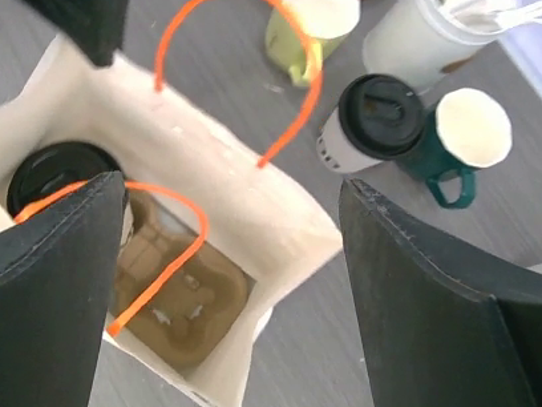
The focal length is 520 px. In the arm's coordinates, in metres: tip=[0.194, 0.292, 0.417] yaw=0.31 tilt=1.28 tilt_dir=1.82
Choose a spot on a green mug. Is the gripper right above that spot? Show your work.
Green mug: pixel (465, 138)
Where the gripper would land: (156, 299)
Error right in the picture ≈ 0.290 m
Error up in the picture ≈ 0.152 m
Picture right, in the arm's axes = (cos(yaw), sin(yaw)) = (cos(0.31), sin(0.31)) = (0.952, 0.305)
Picture up, in the arm's axes = (-sin(yaw), cos(yaw)) = (-0.305, 0.952)
Move = error right × picture right + error up × picture up = 0.290 × (0.952, 0.305) + 0.152 × (-0.305, 0.952) = (0.230, 0.233) m
New position = tip + move = (0.194, 0.292) + (0.230, 0.233) = (0.424, 0.525) m
Length of the move = √(0.230² + 0.233²) = 0.327 m
Lined up (within 0.02 m)? 0.327 ≥ 0.02, so no
